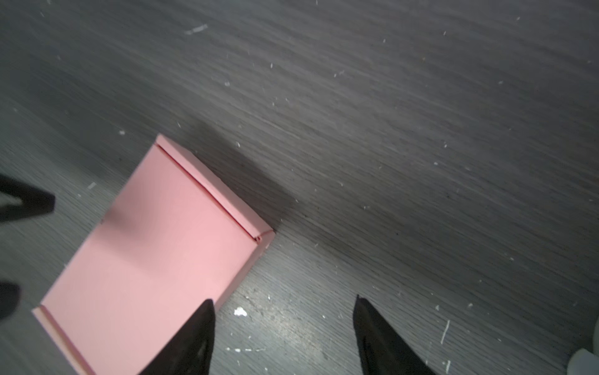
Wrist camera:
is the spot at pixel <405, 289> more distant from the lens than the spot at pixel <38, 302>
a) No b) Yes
a
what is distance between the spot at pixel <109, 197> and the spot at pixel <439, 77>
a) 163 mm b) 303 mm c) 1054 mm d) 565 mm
b
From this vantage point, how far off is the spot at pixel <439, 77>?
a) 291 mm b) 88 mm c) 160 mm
c
